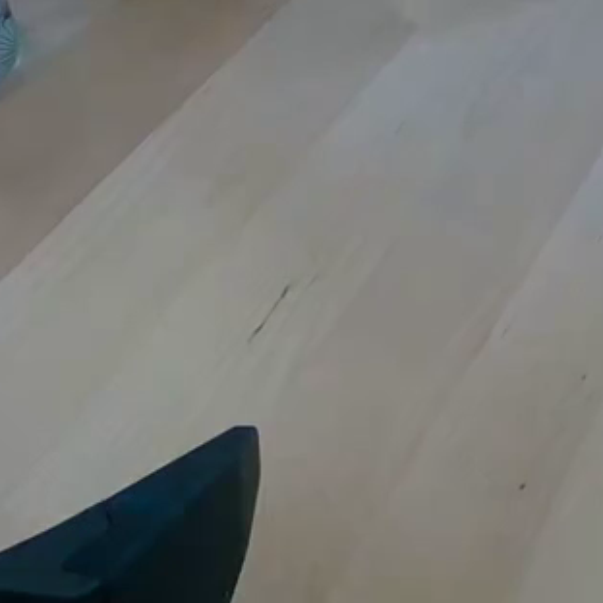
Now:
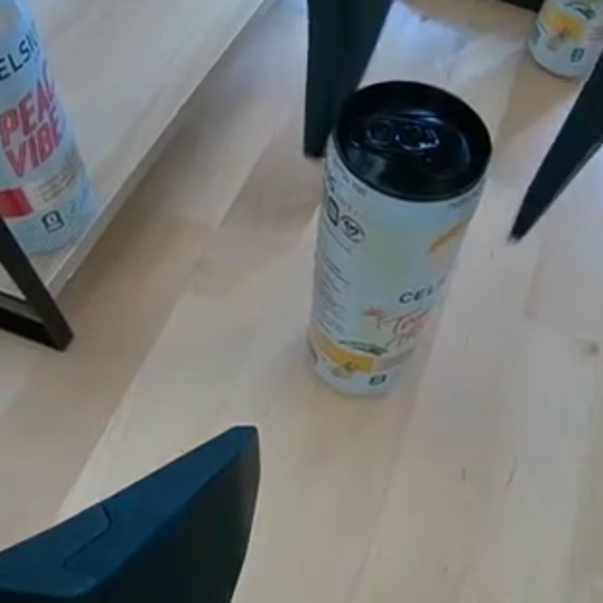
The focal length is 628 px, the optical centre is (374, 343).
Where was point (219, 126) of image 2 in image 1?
out of view
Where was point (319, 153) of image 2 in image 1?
moved
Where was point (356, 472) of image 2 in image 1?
[496, 233]
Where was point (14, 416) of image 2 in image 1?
[88, 42]
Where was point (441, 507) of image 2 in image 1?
[592, 305]
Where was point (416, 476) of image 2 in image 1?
[569, 260]
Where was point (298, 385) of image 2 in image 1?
[446, 113]
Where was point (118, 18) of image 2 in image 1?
out of view
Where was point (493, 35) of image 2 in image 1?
out of view
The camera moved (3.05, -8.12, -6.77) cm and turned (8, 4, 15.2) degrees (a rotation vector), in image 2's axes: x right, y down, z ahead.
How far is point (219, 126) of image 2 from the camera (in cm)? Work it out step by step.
Same point in image 1: out of view, so can't triangulate
Estimated depth ~ 40.8 cm
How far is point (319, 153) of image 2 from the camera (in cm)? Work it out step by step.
Same point in image 1: it moved, so can't triangulate
Estimated depth ~ 22.3 cm
